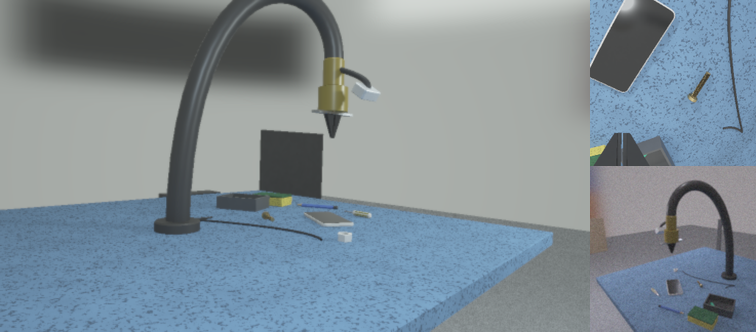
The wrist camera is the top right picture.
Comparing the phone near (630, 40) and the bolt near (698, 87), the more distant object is the bolt.
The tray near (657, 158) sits 424 mm from the camera.
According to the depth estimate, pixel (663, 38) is 298 mm from the camera.
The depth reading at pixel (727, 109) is 398 mm.
